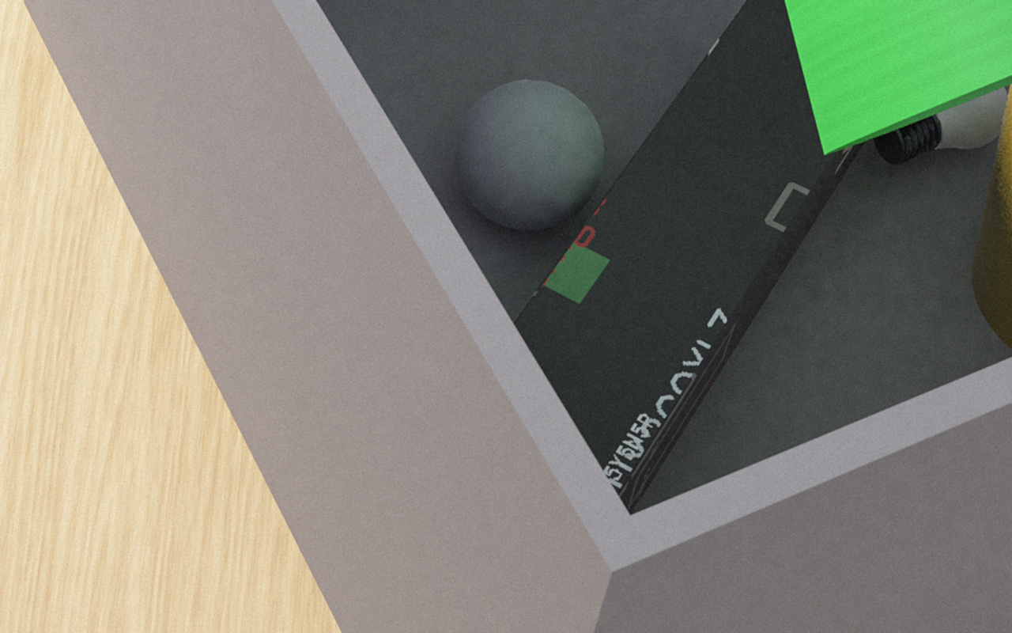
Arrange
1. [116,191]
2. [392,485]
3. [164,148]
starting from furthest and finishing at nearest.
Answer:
[116,191] → [164,148] → [392,485]

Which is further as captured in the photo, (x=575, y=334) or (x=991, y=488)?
(x=575, y=334)

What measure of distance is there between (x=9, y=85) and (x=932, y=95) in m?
0.273

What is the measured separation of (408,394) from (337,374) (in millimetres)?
43

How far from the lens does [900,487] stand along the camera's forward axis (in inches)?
12.46

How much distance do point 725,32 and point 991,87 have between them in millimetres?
89

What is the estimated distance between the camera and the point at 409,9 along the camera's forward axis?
576mm

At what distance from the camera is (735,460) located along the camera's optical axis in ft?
1.631

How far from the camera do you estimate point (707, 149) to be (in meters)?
0.511

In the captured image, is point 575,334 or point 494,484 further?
point 575,334

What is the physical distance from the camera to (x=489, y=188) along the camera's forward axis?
20.04 inches

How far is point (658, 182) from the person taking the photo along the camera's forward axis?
0.503 metres

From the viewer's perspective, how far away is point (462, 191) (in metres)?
0.539

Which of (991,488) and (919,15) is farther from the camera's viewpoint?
(919,15)

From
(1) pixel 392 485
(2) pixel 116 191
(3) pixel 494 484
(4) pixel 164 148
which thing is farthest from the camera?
(2) pixel 116 191

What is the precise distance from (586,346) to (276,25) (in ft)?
0.490

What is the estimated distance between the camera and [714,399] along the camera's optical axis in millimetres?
507

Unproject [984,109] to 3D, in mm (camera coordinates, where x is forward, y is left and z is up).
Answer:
(548, -133, 58)

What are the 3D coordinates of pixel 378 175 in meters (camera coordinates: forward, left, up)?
(0.324, 0.021, 0.023)

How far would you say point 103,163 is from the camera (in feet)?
1.758

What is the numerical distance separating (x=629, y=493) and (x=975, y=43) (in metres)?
0.137

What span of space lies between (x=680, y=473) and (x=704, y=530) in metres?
0.203

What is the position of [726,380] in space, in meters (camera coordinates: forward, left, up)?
(0.511, -0.057, -0.017)
